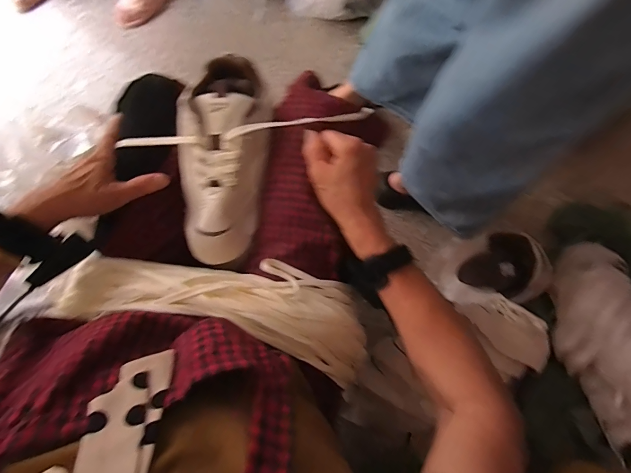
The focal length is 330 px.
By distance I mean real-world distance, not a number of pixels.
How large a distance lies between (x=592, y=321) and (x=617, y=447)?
23.1 cm

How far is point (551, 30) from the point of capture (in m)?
0.299

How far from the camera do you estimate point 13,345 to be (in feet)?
0.982

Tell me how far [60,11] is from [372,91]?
122.2 centimetres

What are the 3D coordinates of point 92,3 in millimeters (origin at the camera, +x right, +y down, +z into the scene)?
(-780, -816, 1159)

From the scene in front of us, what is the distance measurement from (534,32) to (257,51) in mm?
986

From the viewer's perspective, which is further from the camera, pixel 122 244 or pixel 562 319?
pixel 562 319

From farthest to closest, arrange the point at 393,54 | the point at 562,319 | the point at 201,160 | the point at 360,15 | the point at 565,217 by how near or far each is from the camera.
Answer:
the point at 360,15, the point at 565,217, the point at 562,319, the point at 393,54, the point at 201,160

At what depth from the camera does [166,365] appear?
26.2 centimetres

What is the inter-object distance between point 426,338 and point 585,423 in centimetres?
59.1

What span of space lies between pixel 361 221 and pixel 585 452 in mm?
683

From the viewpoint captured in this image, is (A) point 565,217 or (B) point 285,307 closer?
(B) point 285,307

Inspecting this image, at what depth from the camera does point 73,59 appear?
1055 mm

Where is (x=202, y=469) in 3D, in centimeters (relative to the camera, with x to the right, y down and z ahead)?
(-7.0, 14.5, 20.6)

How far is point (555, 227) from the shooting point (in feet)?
2.989

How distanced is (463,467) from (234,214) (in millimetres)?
329

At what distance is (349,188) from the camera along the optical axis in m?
0.367

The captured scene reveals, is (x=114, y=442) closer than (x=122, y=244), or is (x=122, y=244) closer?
(x=114, y=442)

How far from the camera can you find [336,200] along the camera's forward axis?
37.0 cm

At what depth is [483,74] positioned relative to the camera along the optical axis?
1.324ft

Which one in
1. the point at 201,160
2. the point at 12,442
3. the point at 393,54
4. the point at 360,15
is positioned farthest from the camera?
the point at 360,15

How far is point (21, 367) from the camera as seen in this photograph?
270 mm

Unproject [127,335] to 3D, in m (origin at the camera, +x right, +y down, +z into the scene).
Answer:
(-0.161, 0.085, 0.283)
